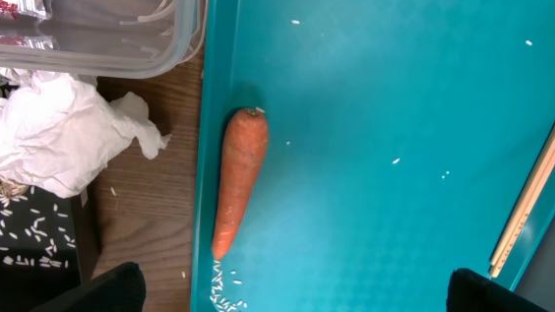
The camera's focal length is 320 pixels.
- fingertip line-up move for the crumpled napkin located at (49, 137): left by 0.128 metres and up by 0.014 metres
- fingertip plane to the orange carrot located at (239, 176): 0.125 metres
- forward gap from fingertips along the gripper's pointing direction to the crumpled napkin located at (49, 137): 0.083 metres
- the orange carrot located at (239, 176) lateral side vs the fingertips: left
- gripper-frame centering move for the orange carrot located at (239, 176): left by 0.039 metres and down by 0.031 metres
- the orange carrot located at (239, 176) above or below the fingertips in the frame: above
